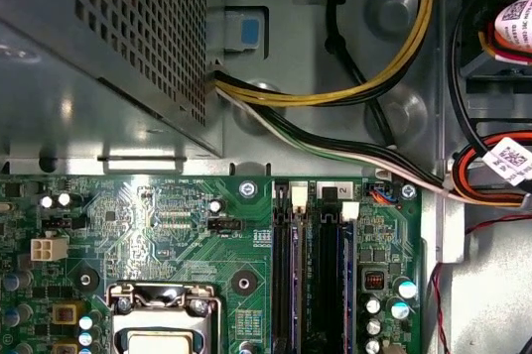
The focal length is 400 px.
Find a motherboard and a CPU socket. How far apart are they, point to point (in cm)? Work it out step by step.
Motherboard: at (112, 292), depth ≈ 18.1 cm
CPU socket: at (166, 323), depth ≈ 17.7 cm
Gap across the image ≈ 2.9 cm
Depth gap = 18.1 − 17.7 = 0.4 cm
Distance = √(gap across the image² + depth gap²) = √(2.9² + 0.4²) = 2.9 cm
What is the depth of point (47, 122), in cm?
10.5
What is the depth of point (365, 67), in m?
0.189
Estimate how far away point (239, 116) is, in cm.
19.0
